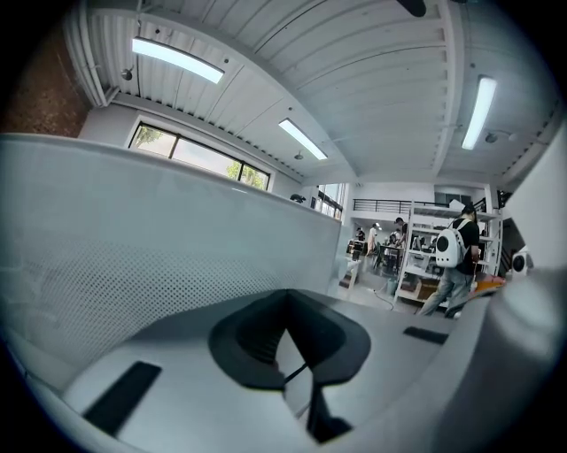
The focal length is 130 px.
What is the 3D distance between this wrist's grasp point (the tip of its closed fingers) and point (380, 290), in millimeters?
3422

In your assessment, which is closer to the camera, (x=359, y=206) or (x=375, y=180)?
(x=375, y=180)

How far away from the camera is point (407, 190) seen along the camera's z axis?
10.830 feet

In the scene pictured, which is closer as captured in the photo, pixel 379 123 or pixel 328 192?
pixel 379 123

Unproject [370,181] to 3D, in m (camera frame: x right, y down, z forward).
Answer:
(2.228, -1.132, 3.027)

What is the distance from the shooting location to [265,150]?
10.420 ft

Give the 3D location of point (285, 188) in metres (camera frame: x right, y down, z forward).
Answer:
(0.035, -1.146, 4.093)

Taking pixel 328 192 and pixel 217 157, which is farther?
pixel 328 192

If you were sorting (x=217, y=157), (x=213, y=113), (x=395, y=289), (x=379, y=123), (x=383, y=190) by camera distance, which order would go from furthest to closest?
(x=383, y=190), (x=217, y=157), (x=395, y=289), (x=213, y=113), (x=379, y=123)

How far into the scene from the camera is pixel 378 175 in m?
2.880

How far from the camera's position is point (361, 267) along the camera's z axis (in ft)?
9.999

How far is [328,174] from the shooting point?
3.799 meters

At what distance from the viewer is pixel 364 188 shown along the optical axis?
419.9 centimetres

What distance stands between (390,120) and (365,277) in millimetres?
3228

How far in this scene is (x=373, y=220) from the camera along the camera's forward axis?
399.6 cm

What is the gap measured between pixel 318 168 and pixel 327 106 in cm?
221.3

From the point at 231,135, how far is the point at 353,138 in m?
2.559

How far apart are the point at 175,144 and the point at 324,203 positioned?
15.217 feet

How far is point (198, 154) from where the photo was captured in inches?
96.19

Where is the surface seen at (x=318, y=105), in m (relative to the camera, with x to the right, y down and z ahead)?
(0.501, -1.776, 1.555)

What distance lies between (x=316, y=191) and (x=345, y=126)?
303.0cm

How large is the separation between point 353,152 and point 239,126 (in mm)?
2464

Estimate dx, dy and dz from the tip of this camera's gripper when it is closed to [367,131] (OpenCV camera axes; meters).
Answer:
(1.422, -1.688, 1.707)

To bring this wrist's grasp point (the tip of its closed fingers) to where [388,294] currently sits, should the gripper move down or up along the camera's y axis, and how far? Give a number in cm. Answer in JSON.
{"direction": "down", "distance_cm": 140.6}

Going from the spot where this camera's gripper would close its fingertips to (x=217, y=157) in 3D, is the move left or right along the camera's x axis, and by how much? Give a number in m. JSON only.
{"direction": "left", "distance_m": 1.580}

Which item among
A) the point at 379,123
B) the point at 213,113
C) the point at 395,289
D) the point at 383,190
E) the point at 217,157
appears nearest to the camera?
the point at 379,123

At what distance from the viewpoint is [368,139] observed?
2008 mm
